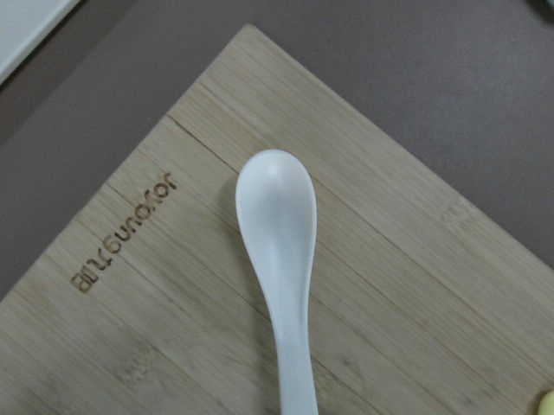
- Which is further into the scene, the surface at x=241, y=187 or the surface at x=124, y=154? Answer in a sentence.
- The surface at x=124, y=154 is further.
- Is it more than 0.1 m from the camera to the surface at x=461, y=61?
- yes
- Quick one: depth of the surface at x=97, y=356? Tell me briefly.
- Maybe 0.192 m.
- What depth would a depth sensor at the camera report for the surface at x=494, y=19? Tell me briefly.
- 0.222 m.
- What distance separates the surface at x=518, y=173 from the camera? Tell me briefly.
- 0.216 m.
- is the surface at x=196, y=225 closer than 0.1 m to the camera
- no
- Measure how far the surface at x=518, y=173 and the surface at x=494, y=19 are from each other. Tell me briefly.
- Somewhere around 0.087 m.
